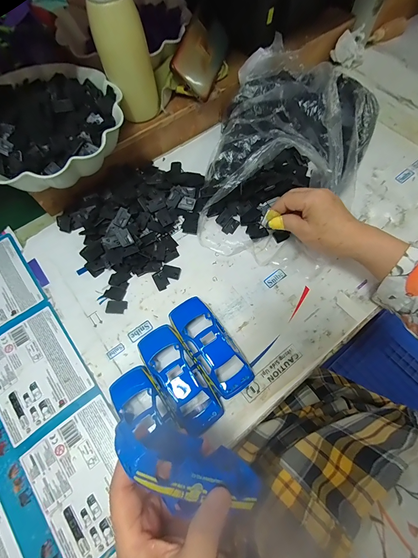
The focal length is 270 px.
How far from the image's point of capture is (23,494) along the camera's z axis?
11.98 inches

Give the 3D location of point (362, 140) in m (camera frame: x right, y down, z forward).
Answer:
(0.255, -0.230, 0.450)

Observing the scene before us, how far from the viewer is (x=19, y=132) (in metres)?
0.370

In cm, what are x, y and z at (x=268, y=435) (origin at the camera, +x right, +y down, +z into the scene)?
(8.1, 21.4, 37.5)

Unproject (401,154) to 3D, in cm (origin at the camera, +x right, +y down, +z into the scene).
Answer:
(33.3, -21.5, 47.1)

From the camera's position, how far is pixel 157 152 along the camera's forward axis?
0.483m

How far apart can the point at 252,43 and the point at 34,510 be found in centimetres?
75.1

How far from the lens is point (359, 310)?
14.67 inches

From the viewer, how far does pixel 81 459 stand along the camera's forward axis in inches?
12.29

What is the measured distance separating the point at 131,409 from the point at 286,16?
0.683 metres

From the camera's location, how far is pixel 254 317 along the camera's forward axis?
37.4 centimetres

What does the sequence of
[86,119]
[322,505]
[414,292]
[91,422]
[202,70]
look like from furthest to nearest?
[202,70] > [86,119] > [91,422] > [414,292] > [322,505]

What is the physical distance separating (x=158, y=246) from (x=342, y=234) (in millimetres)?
247

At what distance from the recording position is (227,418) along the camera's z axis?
0.327 metres

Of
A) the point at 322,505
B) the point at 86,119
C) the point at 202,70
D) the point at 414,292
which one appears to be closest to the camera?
the point at 322,505

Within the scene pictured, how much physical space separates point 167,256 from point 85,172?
15.7 centimetres

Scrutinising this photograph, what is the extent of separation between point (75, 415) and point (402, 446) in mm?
331

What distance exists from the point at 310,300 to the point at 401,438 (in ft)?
0.672

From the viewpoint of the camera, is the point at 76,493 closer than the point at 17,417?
Yes

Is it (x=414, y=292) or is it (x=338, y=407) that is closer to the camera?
(x=414, y=292)

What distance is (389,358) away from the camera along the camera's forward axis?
0.769 metres

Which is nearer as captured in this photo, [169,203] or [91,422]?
[91,422]

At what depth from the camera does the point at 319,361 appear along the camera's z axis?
13.84 inches
